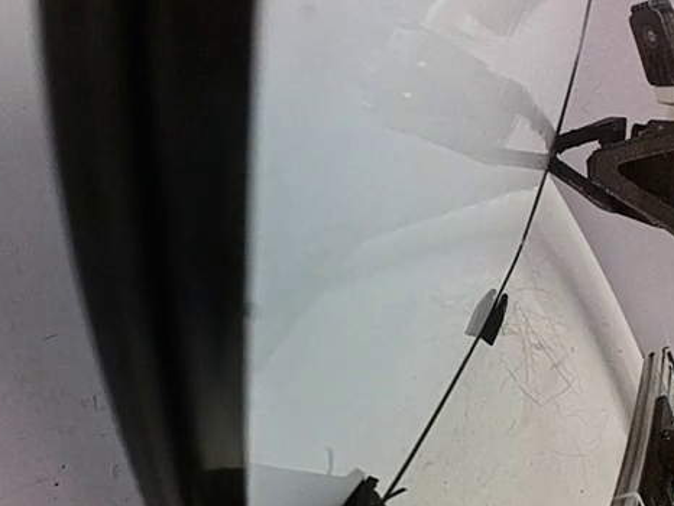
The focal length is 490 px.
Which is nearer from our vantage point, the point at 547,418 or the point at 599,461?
the point at 547,418

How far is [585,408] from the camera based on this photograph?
1.234ft

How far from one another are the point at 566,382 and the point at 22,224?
392 millimetres

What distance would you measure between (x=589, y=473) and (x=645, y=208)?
22.7 centimetres

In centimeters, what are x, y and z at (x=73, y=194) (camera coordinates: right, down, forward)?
(-10.0, -2.3, 16.8)

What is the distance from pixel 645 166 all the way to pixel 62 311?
28.5 cm

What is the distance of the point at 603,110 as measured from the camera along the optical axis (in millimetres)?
559

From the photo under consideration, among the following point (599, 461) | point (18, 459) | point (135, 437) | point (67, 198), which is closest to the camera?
point (18, 459)

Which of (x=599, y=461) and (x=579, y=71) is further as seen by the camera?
(x=579, y=71)

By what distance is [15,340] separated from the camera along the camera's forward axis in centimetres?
13.4

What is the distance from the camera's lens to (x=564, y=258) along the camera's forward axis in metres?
0.493

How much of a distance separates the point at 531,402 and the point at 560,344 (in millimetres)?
95

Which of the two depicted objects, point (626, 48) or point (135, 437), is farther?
point (626, 48)

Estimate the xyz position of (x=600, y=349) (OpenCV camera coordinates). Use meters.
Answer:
(0.275, 0.098, 0.457)

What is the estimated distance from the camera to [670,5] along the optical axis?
22.5 cm

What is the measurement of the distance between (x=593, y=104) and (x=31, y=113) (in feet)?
2.041

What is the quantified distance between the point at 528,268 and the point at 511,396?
14.5 cm

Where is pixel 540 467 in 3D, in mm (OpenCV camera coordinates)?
(140, 143, 293)

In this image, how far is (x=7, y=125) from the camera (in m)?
0.163

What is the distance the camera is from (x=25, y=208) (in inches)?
6.10

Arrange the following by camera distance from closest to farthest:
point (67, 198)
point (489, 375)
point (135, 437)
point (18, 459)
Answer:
point (18, 459) < point (135, 437) < point (67, 198) < point (489, 375)

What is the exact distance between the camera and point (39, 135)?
0.563ft

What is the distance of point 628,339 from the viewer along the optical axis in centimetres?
54.2
